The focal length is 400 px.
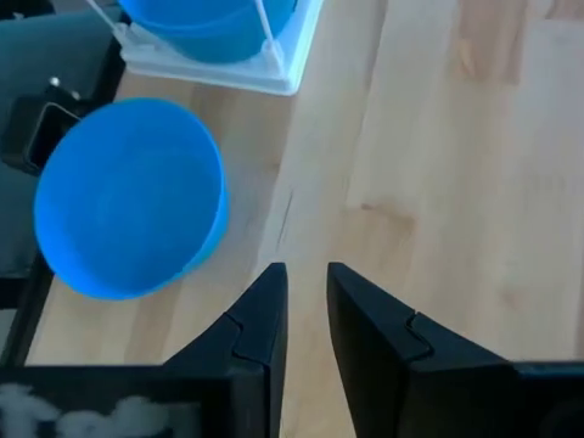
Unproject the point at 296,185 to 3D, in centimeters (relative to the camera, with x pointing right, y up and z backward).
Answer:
(0.3, 2.1, -25.2)

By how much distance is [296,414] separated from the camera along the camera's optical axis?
221mm

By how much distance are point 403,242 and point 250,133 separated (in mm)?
122

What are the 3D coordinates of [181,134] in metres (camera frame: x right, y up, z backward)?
(-0.067, 0.052, -0.240)

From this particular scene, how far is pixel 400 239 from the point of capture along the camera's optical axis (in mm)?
233

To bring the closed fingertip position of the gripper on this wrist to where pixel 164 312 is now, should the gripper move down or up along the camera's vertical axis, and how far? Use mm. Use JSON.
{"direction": "down", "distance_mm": 41}

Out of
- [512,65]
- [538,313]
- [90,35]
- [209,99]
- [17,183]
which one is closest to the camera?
[538,313]

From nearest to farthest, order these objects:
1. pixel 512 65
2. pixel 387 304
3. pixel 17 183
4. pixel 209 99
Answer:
pixel 387 304 → pixel 512 65 → pixel 209 99 → pixel 17 183

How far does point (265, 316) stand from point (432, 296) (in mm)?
173

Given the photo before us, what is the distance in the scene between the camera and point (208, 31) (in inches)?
8.40

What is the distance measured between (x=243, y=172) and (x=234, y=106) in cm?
5.0

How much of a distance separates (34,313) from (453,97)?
1.017 feet

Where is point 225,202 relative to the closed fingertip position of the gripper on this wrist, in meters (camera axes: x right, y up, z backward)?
(-0.044, 0.027, -0.115)

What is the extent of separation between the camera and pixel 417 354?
0.202 ft

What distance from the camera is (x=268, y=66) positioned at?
25.3 centimetres

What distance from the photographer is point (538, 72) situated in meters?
0.241

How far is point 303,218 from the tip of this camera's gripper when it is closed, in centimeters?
13.8

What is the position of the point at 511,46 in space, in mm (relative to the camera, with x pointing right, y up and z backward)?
(136, 107, -248)

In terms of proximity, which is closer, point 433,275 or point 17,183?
point 433,275

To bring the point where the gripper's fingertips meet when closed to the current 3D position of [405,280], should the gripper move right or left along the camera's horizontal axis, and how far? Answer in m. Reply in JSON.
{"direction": "right", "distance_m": 0.058}

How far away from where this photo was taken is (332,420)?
0.713 feet

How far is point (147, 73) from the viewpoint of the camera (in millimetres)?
292

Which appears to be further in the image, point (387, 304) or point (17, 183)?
point (17, 183)

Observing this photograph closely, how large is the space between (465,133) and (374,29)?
94mm

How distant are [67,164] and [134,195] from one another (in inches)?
1.76

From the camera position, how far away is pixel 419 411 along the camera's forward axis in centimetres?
5.6
